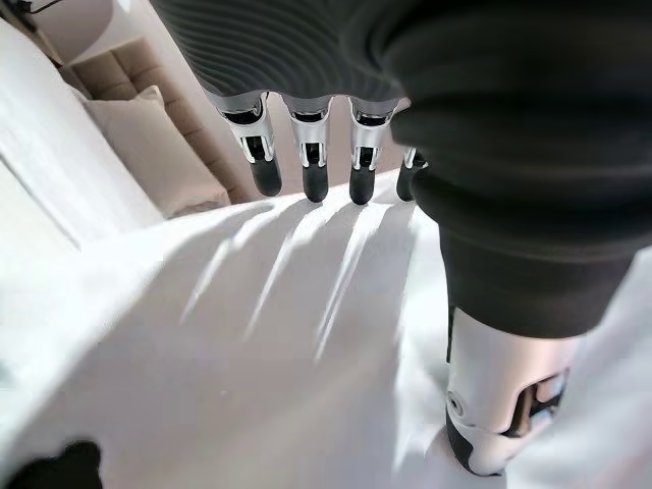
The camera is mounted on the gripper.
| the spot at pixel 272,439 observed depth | 12 centimetres |
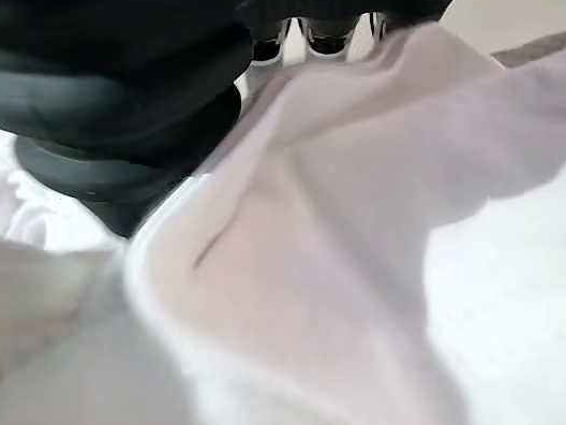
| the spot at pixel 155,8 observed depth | 4 centimetres |
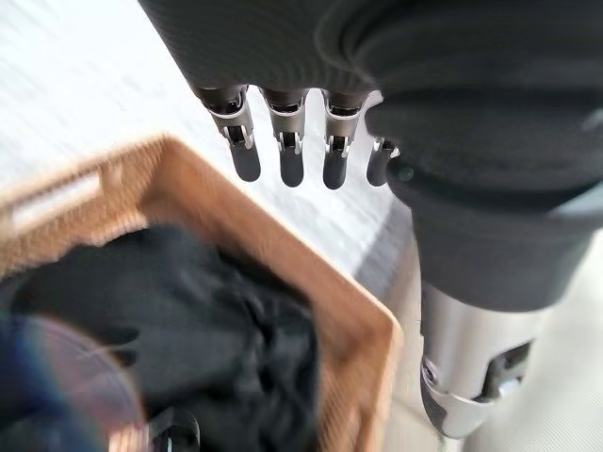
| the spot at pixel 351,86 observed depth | 8 centimetres |
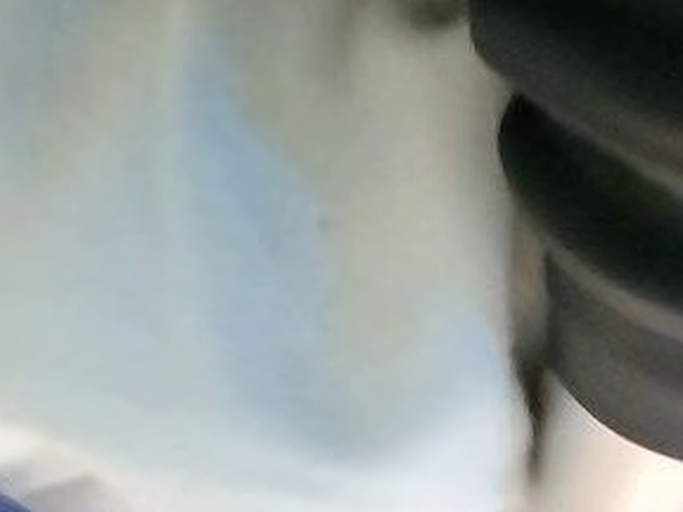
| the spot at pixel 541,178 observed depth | 8 centimetres |
